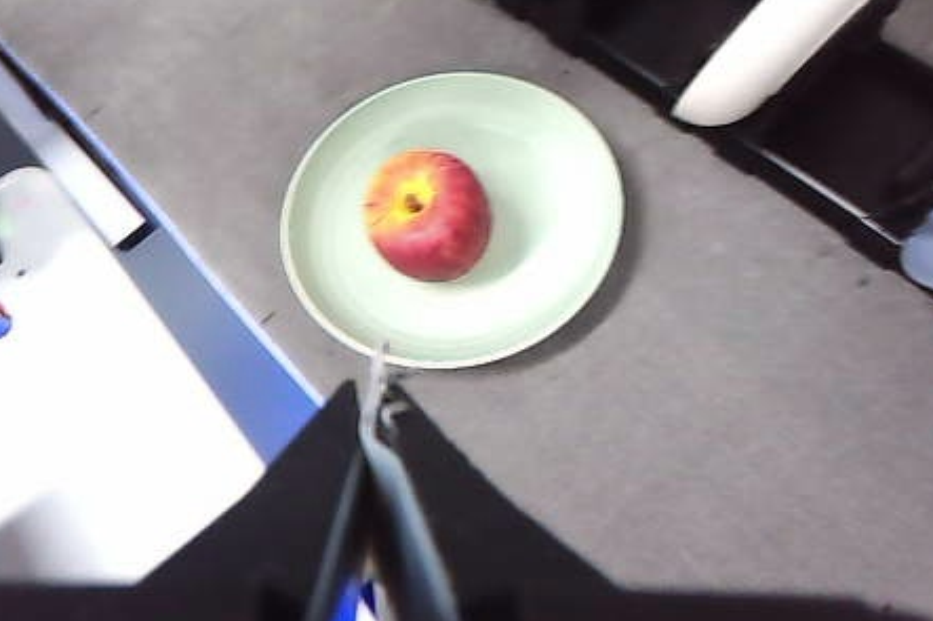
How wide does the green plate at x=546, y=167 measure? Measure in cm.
19.8 cm

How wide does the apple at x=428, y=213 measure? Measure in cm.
6.8 cm

